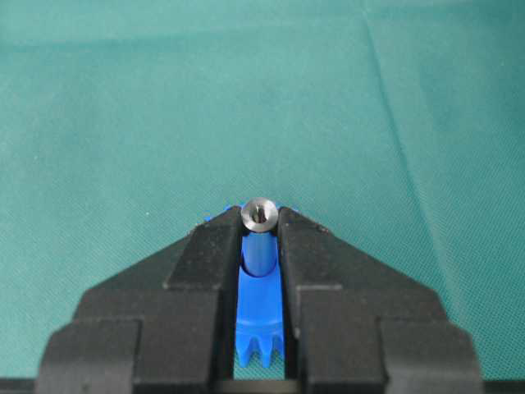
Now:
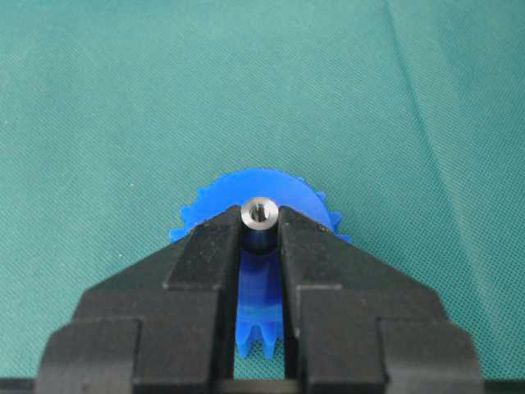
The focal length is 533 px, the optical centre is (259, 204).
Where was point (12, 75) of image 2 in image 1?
[41, 116]
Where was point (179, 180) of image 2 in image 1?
[189, 210]
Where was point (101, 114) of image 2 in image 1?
[120, 150]
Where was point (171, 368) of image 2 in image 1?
on the gripper
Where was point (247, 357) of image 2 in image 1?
[246, 366]
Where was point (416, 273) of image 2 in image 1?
hidden
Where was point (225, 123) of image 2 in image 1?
[229, 158]
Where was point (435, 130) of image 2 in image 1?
[415, 164]
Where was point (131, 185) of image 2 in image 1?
[147, 213]
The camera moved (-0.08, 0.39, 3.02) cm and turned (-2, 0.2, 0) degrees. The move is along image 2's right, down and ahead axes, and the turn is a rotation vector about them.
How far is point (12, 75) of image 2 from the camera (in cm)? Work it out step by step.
Same point in image 1: (41, 116)
Lens distortion: small
Corrected for the turn = (41, 116) rotated by (2, -0.2, 0) degrees = (37, 97)
Parallax in x = 37 - 12 = 25 px
Pixels from centre = 37 - 259 = -222 px
Depth = (focal length * move right - pixels from centre * move ahead) / parallax = (533 * (-0.08) - (-222) * 3.02) / 25 = (-42.64 - (-670.44)) / 25 = 627.8 / 25 = 25.1 cm
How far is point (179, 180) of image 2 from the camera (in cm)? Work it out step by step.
Same point in image 1: (189, 210)
Lens distortion: small
Corrected for the turn = (189, 210) rotated by (2, -0.2, 0) degrees = (187, 191)
Parallax in y = 191 - 180 = 11 px
Pixels from centre = 191 - 204 = -13 px
Depth = (focal length * move down - pixels from centre * move ahead) / parallax = (533 * 0.39 - (-13) * 3.02) / 11 = (207.87 - (-39.26)) / 11 = 247.13 / 11 = 22.5 cm
